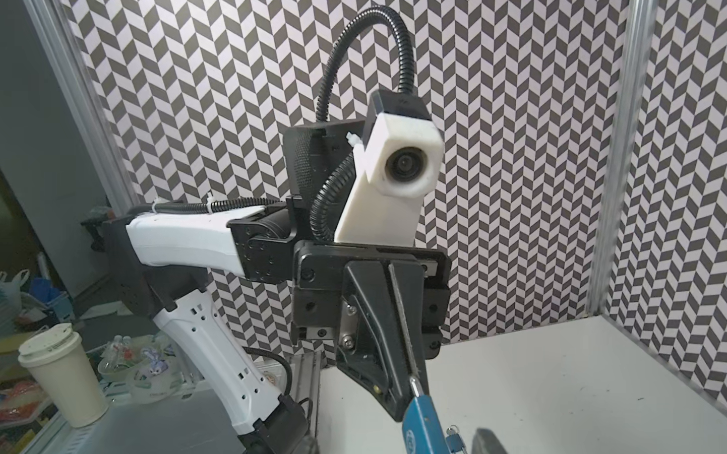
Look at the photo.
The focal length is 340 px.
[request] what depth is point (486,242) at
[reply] 77.5 cm
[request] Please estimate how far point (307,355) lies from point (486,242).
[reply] 50.1 cm
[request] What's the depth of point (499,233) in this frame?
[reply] 77.0 cm
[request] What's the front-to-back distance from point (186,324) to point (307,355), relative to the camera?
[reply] 37.3 cm
